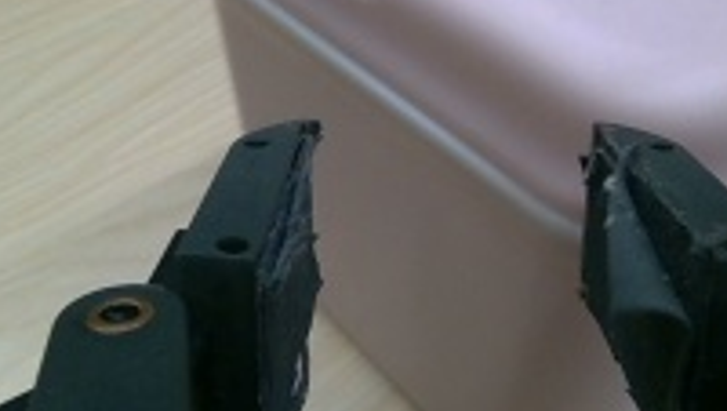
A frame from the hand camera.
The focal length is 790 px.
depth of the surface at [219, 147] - 0.34 meters
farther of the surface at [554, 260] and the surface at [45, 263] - the surface at [45, 263]
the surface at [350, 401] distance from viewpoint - 0.26 meters
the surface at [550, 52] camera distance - 0.12 meters
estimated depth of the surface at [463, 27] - 0.13 meters
